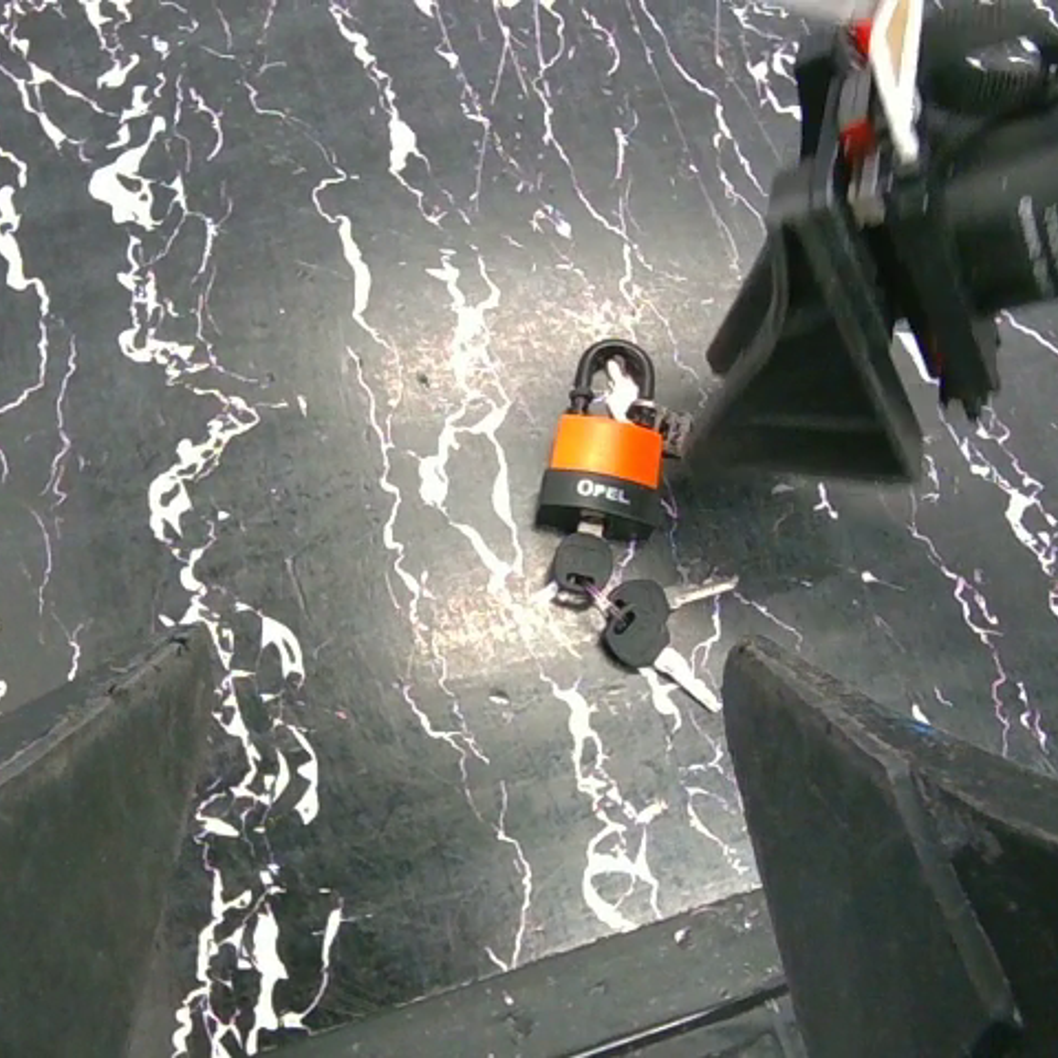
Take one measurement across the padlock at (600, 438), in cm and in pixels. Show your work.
Real size: about 4.0 cm
Edges: (556, 438), (660, 438)
Apparent size = 660 - 556 = 104 px
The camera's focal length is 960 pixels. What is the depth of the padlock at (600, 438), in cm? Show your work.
Distance from the camera = focal length * real size / apparent size = 960 * 4.0 / 104 = 36.9 cm
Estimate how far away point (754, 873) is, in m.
0.348
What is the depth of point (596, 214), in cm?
42.4
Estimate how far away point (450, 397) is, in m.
0.397
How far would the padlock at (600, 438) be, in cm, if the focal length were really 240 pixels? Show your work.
Distance from the camera = focal length * real size / apparent size = 240 * 4.0 / 104 = 9.2 cm
